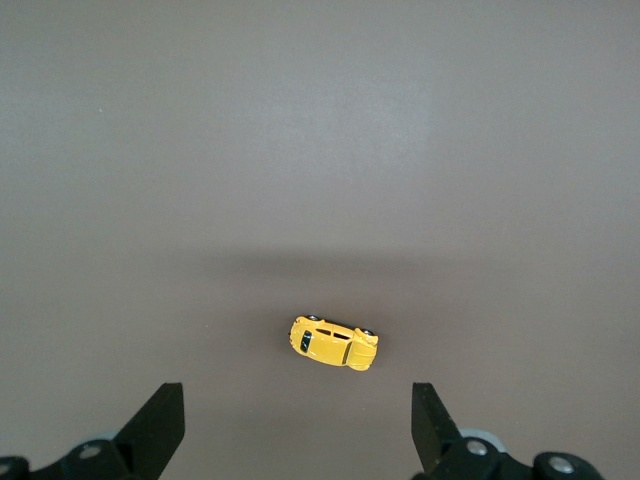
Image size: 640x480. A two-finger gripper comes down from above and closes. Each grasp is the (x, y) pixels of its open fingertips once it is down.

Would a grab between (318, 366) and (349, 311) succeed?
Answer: Yes

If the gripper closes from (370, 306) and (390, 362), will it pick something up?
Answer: No

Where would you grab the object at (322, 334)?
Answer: [[324, 365], [345, 313]]

